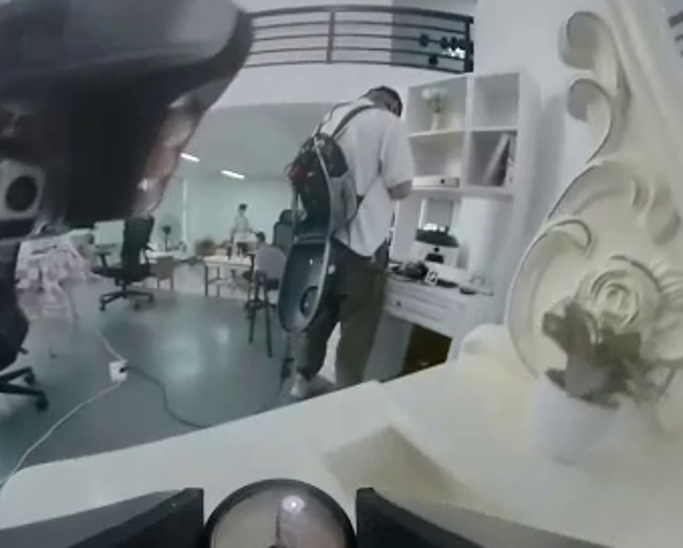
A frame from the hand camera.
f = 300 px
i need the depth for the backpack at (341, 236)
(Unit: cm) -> About 123.5 cm.
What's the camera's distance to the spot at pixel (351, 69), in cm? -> About 314.8 cm.
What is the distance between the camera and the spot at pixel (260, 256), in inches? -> About 96.2 in.
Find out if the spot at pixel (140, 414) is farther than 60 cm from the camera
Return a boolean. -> True
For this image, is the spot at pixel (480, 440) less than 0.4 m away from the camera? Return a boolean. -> True
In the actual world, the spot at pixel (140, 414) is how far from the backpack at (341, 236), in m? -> About 1.362 m.
